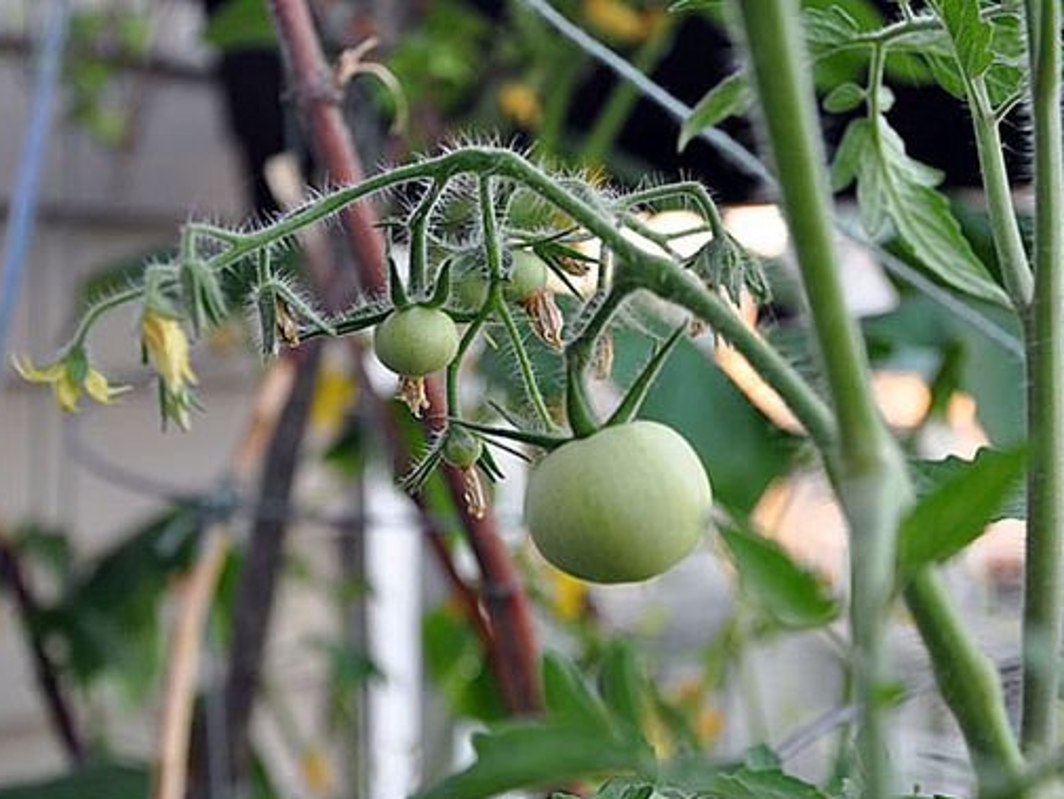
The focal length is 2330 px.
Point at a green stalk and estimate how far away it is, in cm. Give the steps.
Location: (999, 197)
Endpoints: (976, 79), (1022, 310)
Size in pixels = √((1022 - 976)² + (310 - 79)²) = 236 px
Physical size ≈ 6.2 cm
Distance = focal length · physical size / size in pixels = 2330 · 6.2 / 236 = 61.2 cm
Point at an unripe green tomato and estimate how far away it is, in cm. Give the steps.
Location: (620, 502)
Endpoints: (527, 525), (708, 481)
Size in pixels = √((708 - 527)² + (525 - 481)²) = 186 px
Physical size ≈ 4.2 cm
Distance = focal length · physical size / size in pixels = 2330 · 4.2 / 186 = 52.6 cm
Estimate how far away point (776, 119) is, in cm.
47.5
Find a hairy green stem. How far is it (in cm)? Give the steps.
Location: (500, 302)
Endpoints: (479, 178), (546, 429)
Size in pixels = √((546 - 479)² + (429 - 178)²) = 260 px
Physical size ≈ 6.4 cm
Distance = focal length · physical size / size in pixels = 2330 · 6.4 / 260 = 57.4 cm
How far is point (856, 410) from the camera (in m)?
0.48
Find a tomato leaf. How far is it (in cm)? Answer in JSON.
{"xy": [532, 753], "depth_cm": 44.7}
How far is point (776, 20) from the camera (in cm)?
47.1
